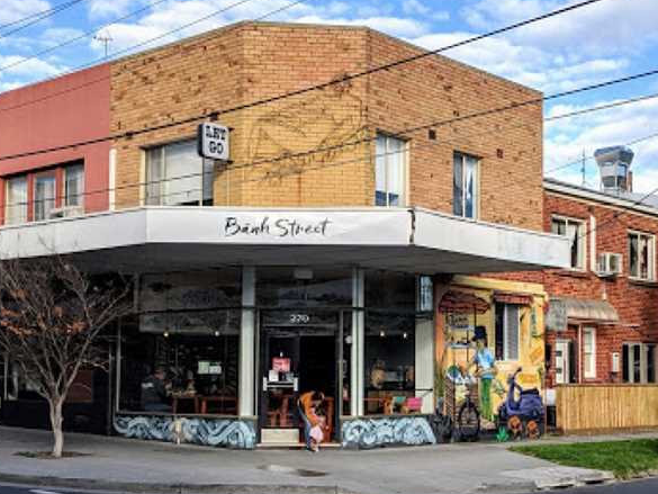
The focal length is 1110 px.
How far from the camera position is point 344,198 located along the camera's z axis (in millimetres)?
21244

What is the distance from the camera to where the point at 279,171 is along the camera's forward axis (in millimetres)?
21270

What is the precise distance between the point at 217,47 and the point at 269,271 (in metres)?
4.54

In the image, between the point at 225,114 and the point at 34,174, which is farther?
the point at 34,174

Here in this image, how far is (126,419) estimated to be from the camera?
23700 millimetres

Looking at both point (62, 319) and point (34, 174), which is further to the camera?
point (34, 174)

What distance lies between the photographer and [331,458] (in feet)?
65.3

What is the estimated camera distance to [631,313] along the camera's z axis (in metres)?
32.1

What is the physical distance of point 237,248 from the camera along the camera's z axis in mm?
19788

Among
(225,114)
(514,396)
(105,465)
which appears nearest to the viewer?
(105,465)

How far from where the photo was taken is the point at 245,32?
21423 millimetres

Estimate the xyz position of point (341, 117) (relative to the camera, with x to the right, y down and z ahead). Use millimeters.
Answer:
(238, -2493, 21340)

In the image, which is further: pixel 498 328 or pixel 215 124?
pixel 498 328

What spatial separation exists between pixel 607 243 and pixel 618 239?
59 centimetres

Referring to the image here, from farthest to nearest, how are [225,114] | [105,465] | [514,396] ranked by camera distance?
[514,396] → [225,114] → [105,465]

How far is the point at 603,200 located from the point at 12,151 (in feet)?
52.3

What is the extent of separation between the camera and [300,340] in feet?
71.7

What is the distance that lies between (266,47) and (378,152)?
299cm

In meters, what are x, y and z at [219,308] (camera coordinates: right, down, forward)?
(-2.17, 1.23, 22.19)

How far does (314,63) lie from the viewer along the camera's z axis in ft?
70.2

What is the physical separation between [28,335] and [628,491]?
33.7 ft

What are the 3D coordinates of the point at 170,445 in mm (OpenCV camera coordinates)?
(-3135, 3909, 22180)

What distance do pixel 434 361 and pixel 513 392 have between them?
300 centimetres
